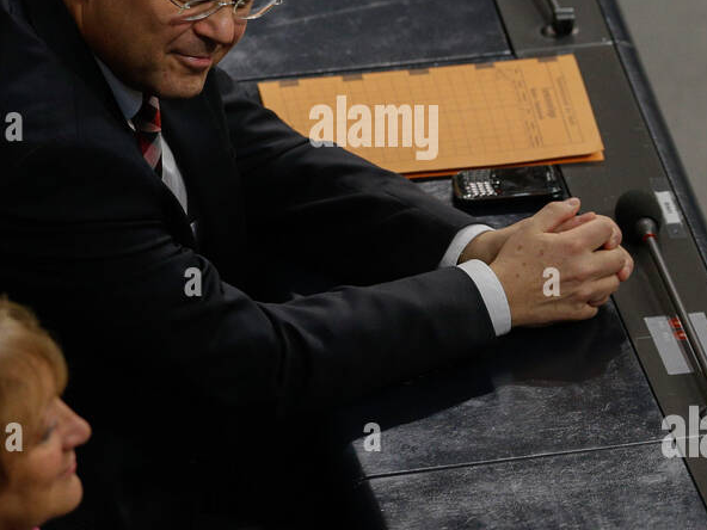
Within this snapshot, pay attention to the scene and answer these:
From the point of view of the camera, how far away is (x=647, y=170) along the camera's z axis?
4.40 meters

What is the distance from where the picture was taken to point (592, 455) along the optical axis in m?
3.69

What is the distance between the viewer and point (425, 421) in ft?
12.4

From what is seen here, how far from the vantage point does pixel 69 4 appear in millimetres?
3826

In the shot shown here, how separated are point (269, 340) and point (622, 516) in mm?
441

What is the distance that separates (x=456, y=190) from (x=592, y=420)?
2.02 ft

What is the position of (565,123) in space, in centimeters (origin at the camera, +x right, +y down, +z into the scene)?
(27, -18, 448)

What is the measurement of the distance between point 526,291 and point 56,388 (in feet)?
3.28

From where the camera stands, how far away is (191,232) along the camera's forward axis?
3919 mm

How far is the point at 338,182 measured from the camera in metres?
4.23

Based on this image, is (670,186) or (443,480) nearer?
(443,480)

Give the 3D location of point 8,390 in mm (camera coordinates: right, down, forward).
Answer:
(-286, 104, 2878)

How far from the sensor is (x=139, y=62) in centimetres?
378

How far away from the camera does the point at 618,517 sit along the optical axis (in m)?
3.58

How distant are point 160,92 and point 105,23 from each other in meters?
0.13

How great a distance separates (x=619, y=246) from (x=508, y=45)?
704 millimetres

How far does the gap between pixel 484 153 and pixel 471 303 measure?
598 millimetres

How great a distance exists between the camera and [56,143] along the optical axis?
11.9 ft

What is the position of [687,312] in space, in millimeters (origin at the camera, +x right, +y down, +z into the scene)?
(388, 55, 4028)
